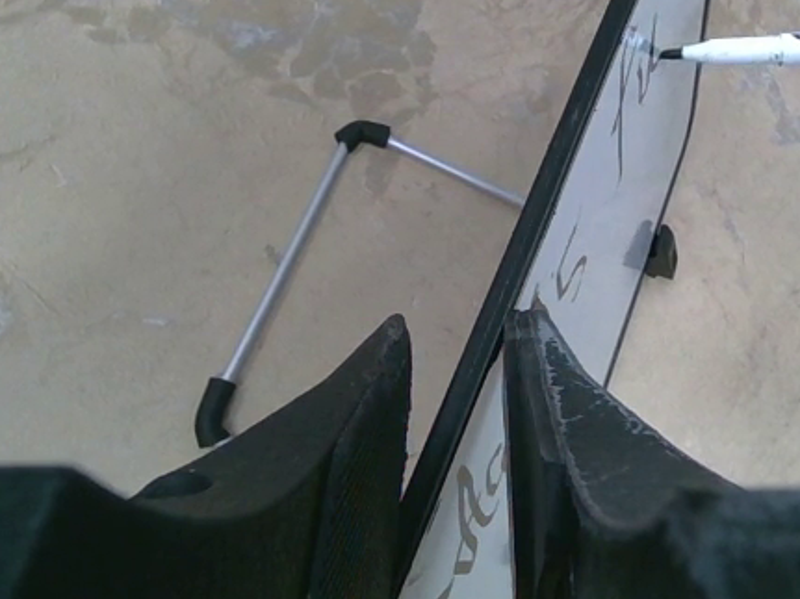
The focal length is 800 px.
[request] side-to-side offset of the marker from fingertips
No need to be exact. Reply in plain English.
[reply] Should be 9 cm right.
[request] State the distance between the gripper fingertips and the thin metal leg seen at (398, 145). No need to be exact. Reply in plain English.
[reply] Roughly 24 cm.
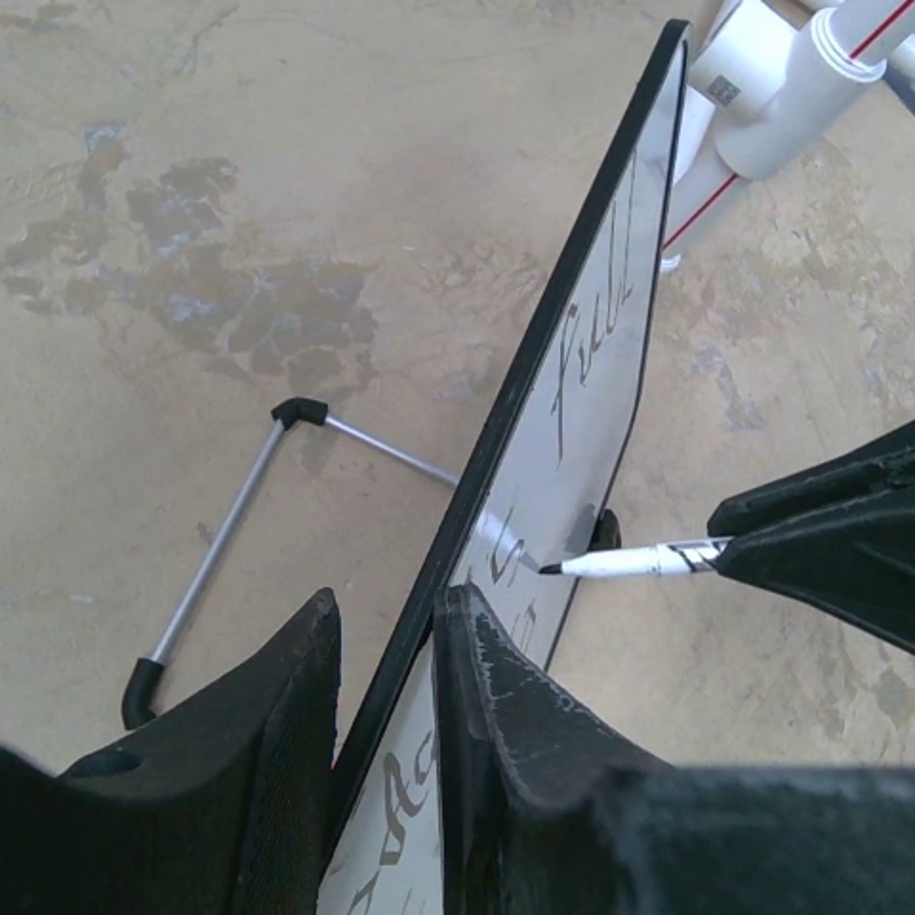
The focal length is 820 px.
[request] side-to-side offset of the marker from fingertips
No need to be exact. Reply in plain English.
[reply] Should be 8 cm right.
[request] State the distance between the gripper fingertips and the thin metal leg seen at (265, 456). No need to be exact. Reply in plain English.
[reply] Roughly 23 cm.
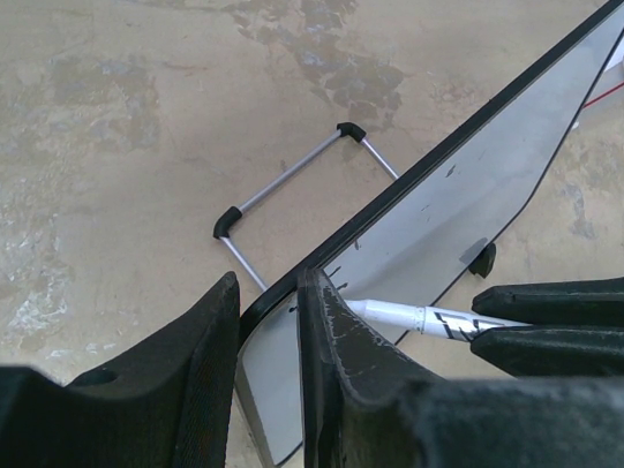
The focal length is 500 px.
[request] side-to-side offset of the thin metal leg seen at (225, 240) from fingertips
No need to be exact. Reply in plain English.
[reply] Should be 5 cm left.
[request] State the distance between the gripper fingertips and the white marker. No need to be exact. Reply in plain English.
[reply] Roughly 6 cm.
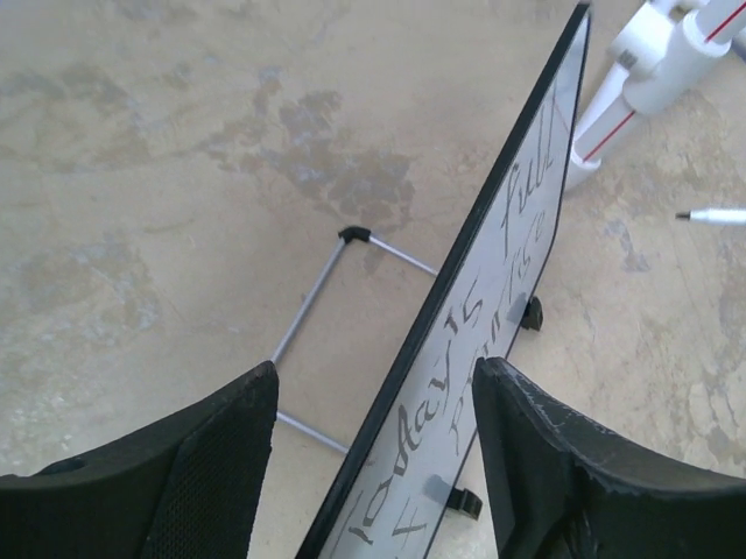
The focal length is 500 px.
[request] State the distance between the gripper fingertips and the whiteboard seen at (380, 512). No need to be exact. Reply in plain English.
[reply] Roughly 7 cm.
